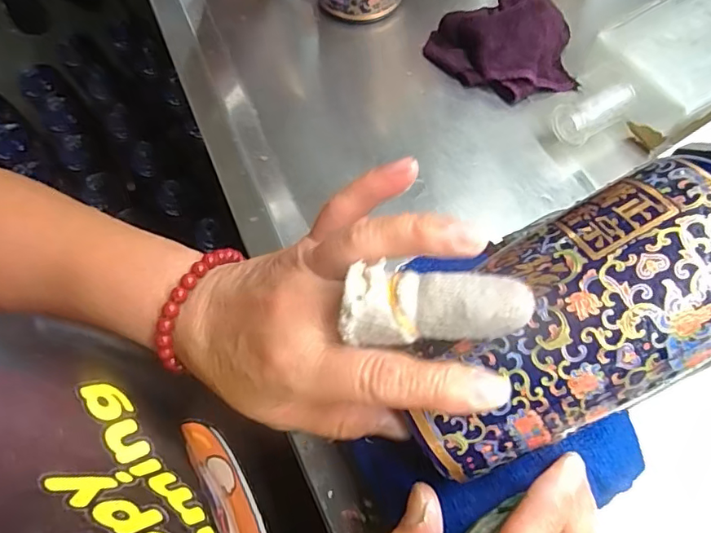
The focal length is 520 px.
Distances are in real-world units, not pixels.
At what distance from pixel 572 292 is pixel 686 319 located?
1.64 inches

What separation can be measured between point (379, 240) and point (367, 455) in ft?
0.464

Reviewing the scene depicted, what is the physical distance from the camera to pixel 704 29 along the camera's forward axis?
14.13 inches

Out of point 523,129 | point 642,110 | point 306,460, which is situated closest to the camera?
point 306,460

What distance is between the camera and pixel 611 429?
25.5 cm

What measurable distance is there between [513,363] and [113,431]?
0.160m

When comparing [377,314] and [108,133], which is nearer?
[377,314]

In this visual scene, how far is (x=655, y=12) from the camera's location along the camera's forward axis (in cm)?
37.0

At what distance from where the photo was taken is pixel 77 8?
1182mm

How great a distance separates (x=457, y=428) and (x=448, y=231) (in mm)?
79

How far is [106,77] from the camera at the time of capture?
103.9 centimetres

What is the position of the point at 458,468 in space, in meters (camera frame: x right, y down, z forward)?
(0.042, 0.082, 0.213)

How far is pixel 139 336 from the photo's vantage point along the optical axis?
0.259m

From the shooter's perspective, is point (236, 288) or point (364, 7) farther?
point (364, 7)

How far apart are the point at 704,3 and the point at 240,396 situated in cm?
41.3

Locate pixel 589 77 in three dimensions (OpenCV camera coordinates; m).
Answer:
(0.181, -0.146, 0.400)

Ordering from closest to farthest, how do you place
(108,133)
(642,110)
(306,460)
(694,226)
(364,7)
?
(694,226) → (306,460) → (642,110) → (364,7) → (108,133)

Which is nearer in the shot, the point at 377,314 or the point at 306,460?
the point at 377,314

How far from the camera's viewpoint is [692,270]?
0.627 ft

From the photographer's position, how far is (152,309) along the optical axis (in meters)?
0.256

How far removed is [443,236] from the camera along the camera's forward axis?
0.192 m

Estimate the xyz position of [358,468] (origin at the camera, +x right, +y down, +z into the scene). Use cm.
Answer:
(0.2, 10.8, 28.2)
